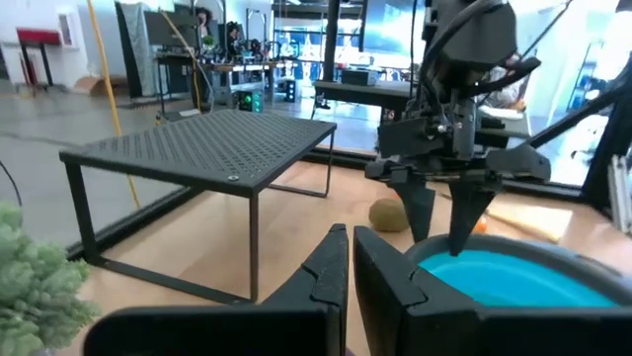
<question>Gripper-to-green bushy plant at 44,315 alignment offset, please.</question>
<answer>17.4 cm to the left; 8.5 cm down.</answer>
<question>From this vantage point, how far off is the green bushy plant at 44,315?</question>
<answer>Approx. 19.0 cm.</answer>
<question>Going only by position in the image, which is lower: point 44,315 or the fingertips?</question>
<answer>Point 44,315.</answer>
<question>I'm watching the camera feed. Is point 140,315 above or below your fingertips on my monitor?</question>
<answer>Below.</answer>
